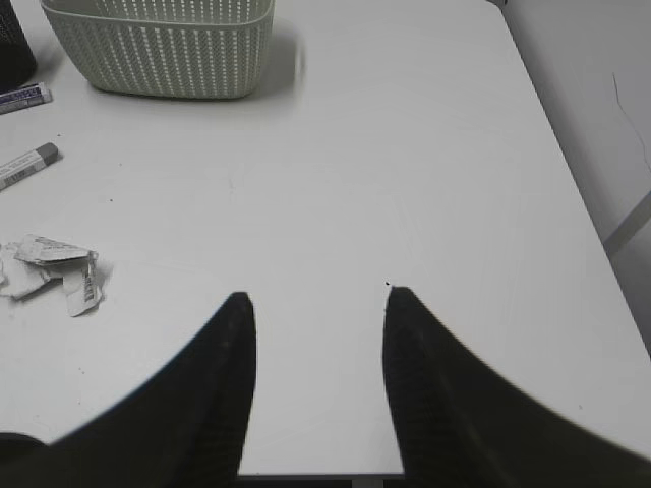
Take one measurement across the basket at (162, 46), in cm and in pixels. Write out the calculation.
Actual size ≈ 18.6 cm
Edges: (64, 49), (268, 49)
Size in pixels = 268 - 64 = 204 px
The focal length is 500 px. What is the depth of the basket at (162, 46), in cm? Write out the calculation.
Depth = focal length * actual size / size in pixels = 500 * 18.6 / 204 = 45.6 cm
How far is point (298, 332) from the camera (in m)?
0.36
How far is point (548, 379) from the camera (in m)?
0.36
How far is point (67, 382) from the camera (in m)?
0.33
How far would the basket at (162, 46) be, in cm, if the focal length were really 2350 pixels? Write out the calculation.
Depth = focal length * actual size / size in pixels = 2350 * 18.6 / 204 = 214.3 cm
